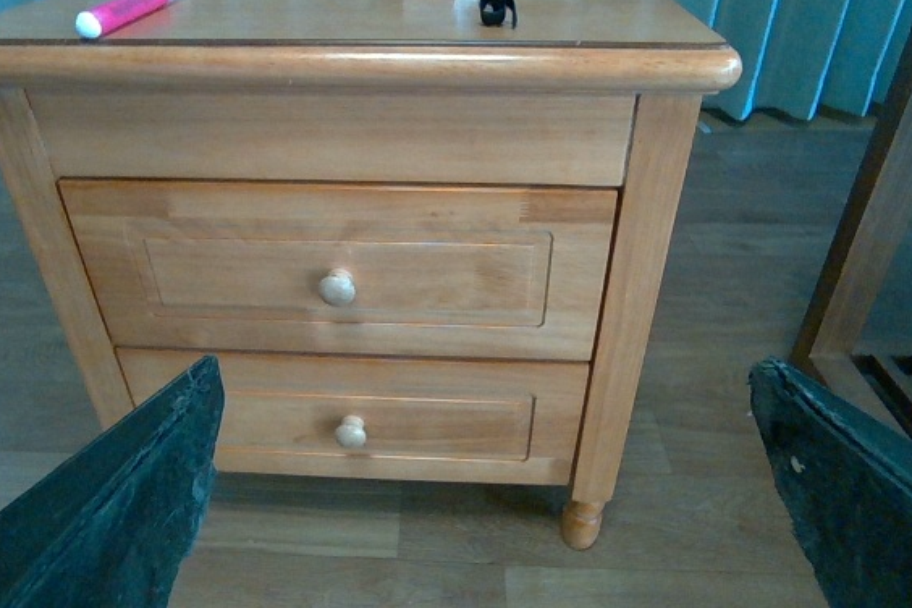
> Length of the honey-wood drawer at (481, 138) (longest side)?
37.1 cm.
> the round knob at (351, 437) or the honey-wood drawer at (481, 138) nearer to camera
The honey-wood drawer.
